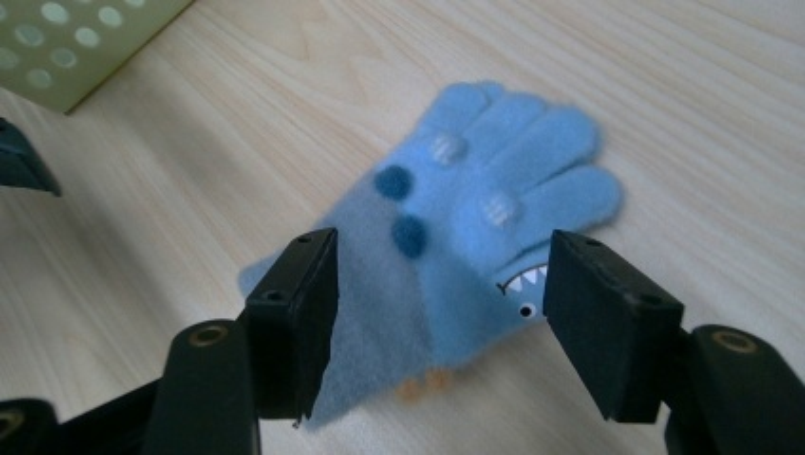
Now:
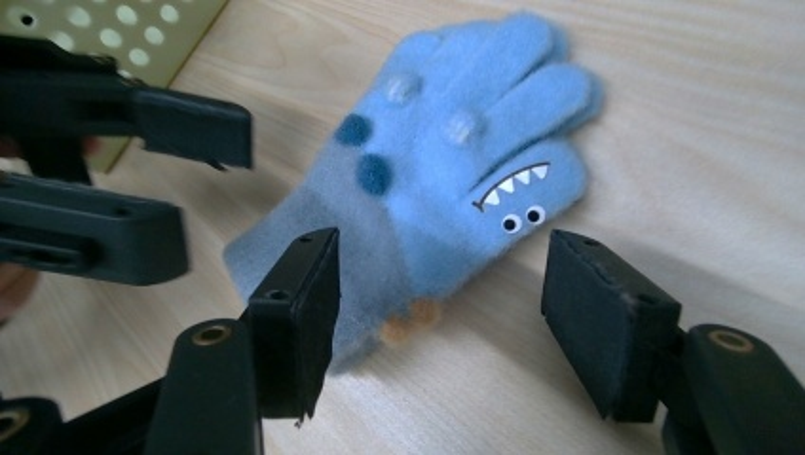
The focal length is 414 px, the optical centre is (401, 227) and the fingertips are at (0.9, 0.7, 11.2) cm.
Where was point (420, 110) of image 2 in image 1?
[462, 178]
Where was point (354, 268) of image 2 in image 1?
[377, 324]
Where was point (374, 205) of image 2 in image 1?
[405, 265]
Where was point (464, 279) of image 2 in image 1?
[479, 354]
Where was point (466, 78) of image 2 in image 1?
[511, 159]
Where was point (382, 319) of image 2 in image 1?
[400, 381]
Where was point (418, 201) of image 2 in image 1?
[448, 271]
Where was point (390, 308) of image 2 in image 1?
[408, 372]
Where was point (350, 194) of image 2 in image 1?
[379, 243]
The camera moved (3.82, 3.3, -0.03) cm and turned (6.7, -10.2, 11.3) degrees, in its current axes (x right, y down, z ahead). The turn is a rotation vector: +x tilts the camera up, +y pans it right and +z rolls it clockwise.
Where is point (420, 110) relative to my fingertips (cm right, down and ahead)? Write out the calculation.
In image 1: (462, 178)
Lens distortion: small
Without the rotation = (462, 178) rotated by (-6.7, 10.2, -11.3) degrees = (532, 207)
Disparity in x = 532 - 420 = 112 px
Pixels from centre = 532 - 401 = 131 px
Depth = (focal length × move right - pixels from centre × move ahead) / disparity = (414 × 3.82 - 131 × (-0.03)) / 112 = (1581.48 - (-3.93)) / 112 = 1585.41 / 112 = 14.2 cm
Right of the camera = (x - centre x) × depth / focal length = (420 - 401) × 14.2 / 414 = 0.7 cm
Down from the camera = (y - centre y) × depth / focal length = (110 - 227) × 14.2 / 414 = -4.0 cm
From the fingertips = (right, down, depth) - fingertips = (0.7, -4.0, 14.2) - (0.9, 0.7, 11.2) = (-0.2, -4.7, 3.0) cm
Would closing now pinch that exact spot? no
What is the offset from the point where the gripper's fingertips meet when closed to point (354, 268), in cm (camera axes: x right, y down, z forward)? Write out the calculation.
In image 1: (377, 324)
Lens distortion: small
Without the rotation = (377, 324) rotated by (-6.7, 10.2, -11.3) degrees = (476, 373)
Disparity in x = 476 - 354 = 122 px
Pixels from centre = 476 - 401 = 75 px
Depth = (focal length × move right - pixels from centre × move ahead) / disparity = (414 × 3.82 - 75 × (-0.03)) / 122 = (1581.48 - (-2.25)) / 122 = 1583.73 / 122 = 13.0 cm
Right of the camera = (x - centre x) × depth / focal length = (354 - 401) × 13.0 / 414 = -1.5 cm
Down from the camera = (y - centre y) × depth / focal length = (268 - 227) × 13.0 / 414 = 1.3 cm
From the fingertips = (right, down, depth) - fingertips = (-1.5, 1.3, 13.0) - (0.9, 0.7, 11.2) = (-2.4, 0.6, 1.8) cm
Would closing now pinch that exact spot? maybe
